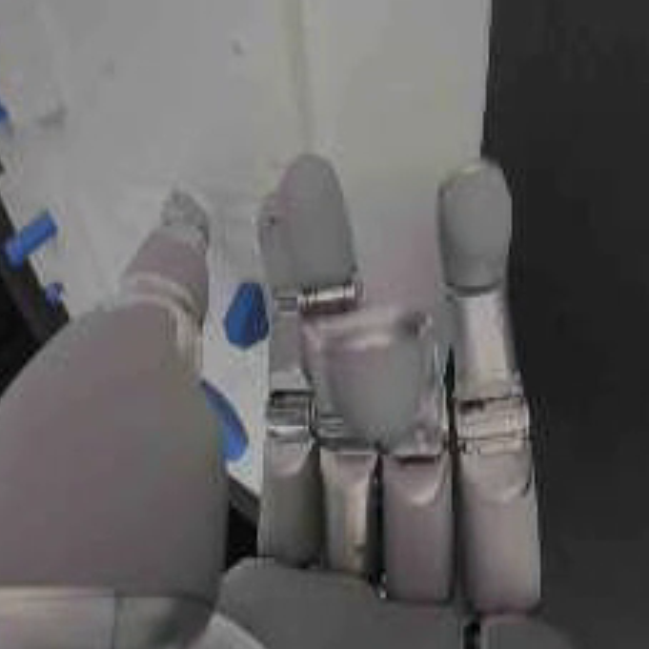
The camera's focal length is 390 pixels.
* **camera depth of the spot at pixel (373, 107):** 100 millimeters
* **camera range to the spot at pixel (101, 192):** 183 millimeters
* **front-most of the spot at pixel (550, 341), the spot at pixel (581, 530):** the spot at pixel (550, 341)
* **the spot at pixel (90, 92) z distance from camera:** 142 millimeters
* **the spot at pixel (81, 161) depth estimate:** 178 millimeters
